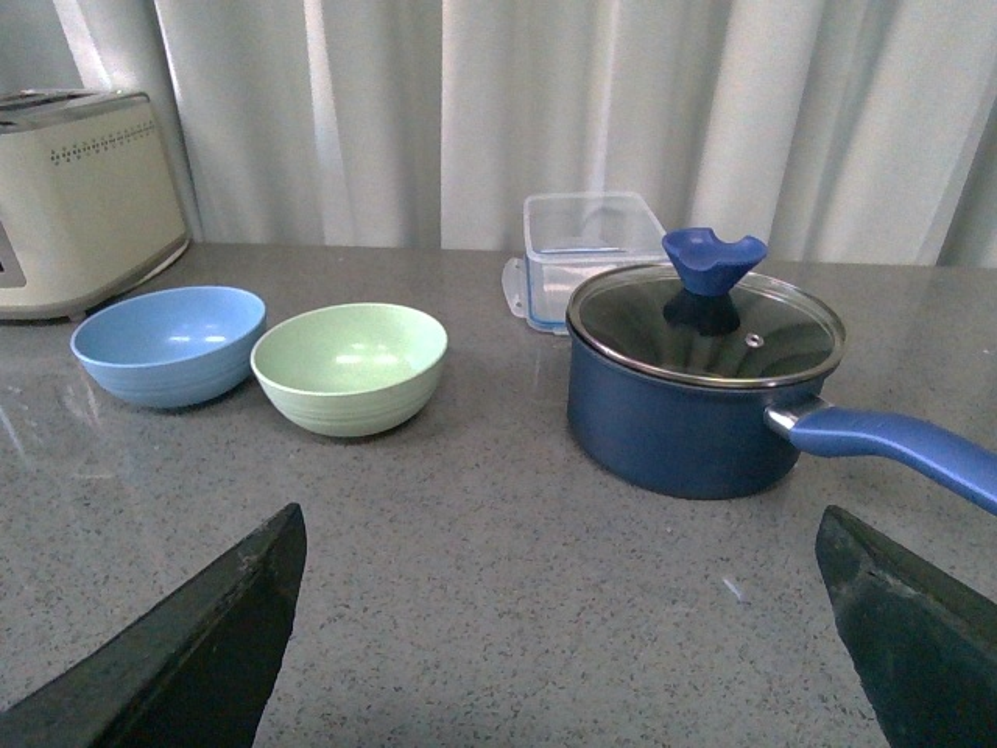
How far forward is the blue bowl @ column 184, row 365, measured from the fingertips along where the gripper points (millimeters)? 293 millimeters
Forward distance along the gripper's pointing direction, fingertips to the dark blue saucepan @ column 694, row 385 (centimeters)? 21.4 centimeters
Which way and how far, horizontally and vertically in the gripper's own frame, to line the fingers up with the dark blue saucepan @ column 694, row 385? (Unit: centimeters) Right: 9.7 centimeters, down: 10.0 centimeters
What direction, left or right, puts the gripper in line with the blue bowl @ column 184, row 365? Left
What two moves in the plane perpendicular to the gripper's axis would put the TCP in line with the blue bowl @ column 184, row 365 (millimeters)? Left: 224 millimeters, down: 132 millimeters
